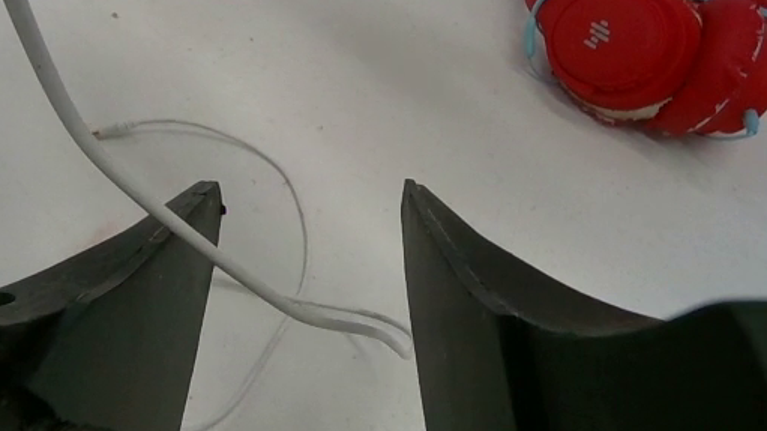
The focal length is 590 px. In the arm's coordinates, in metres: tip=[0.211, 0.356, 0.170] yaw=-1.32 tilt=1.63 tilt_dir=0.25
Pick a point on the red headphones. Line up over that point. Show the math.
Red headphones: pixel (655, 42)
Where the gripper would land: (320, 399)
Error right in the picture ≈ 0.182 m
Error up in the picture ≈ 0.162 m
Picture right, in the arm's axes = (cos(yaw), sin(yaw)) = (cos(-1.32), sin(-1.32)) = (0.248, -0.969)
Picture up, in the arm's axes = (-sin(yaw), cos(yaw)) = (0.969, 0.248)
Move = error right · picture right + error up · picture up = 0.182 · (0.248, -0.969) + 0.162 · (0.969, 0.248) = (0.202, -0.136) m
New position = tip + move = (0.211, 0.356) + (0.202, -0.136) = (0.413, 0.220) m
Length of the move = √(0.202² + (-0.136)²) = 0.244 m
Already lined up (within 0.02 m)? 0.244 ≥ 0.02, so no
